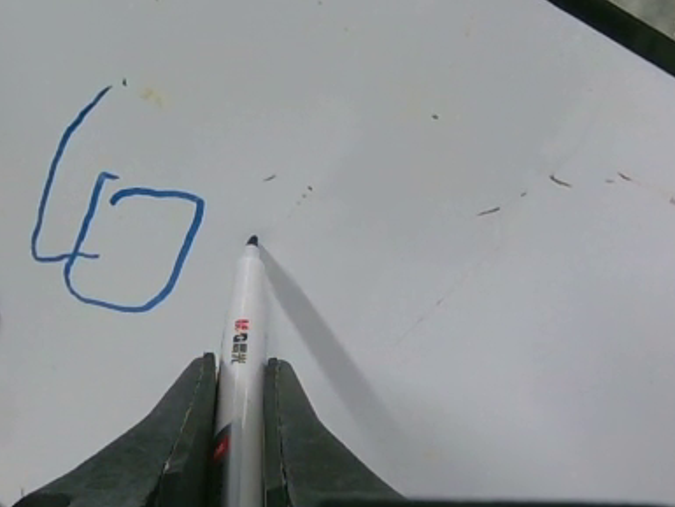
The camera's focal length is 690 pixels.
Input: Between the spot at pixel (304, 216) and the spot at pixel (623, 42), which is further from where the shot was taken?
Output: spot at pixel (304, 216)
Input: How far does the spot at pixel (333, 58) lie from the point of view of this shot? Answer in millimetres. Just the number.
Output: 176
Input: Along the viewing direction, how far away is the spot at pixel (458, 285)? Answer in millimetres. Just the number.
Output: 192
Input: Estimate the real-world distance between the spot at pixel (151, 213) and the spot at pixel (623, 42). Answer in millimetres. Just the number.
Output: 128
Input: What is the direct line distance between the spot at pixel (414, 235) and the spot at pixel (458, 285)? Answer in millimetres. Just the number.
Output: 18
